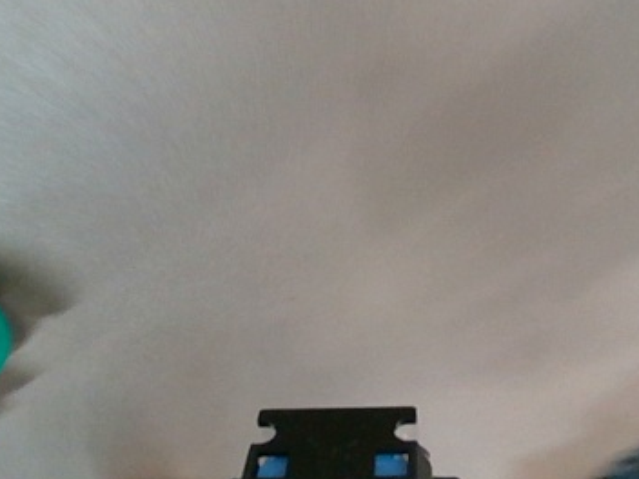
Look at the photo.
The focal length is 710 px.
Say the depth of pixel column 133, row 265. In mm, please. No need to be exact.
Depth: 219 mm.
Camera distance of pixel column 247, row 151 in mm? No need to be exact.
Roughly 195 mm.
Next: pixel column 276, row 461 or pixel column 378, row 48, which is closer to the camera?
Pixel column 276, row 461 is closer to the camera.
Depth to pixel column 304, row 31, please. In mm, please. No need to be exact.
About 176 mm.
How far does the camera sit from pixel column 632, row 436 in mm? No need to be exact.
Its depth is about 243 mm.
